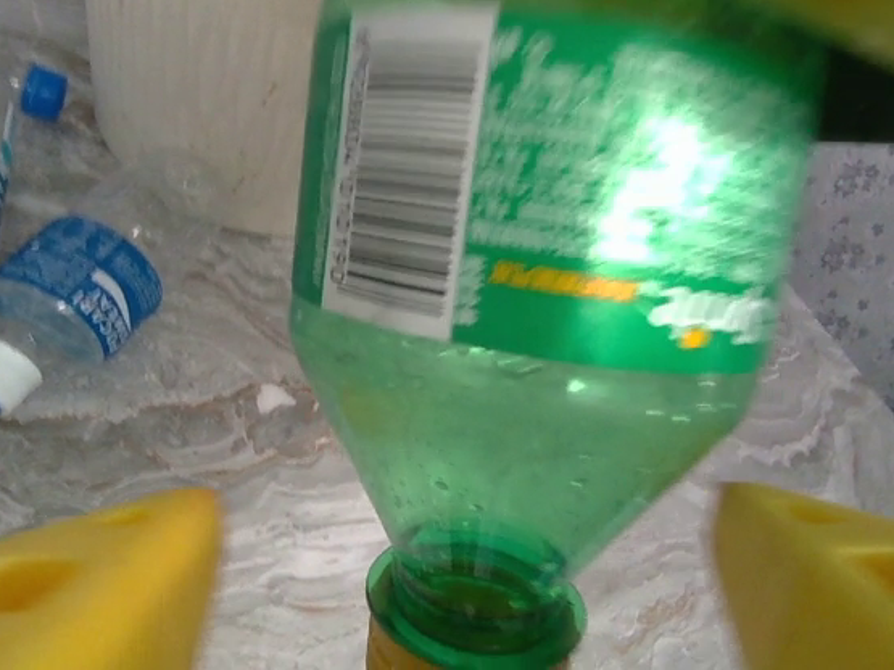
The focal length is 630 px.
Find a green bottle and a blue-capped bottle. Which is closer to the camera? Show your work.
Green bottle: pixel (559, 134), depth ≈ 5.8 cm
Blue-capped bottle: pixel (68, 300), depth ≈ 27.9 cm
Comparison: 5.8 < 27.9
Answer: green bottle
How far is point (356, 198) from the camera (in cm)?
6.8
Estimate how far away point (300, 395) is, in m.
0.367
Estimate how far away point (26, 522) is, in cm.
27.5
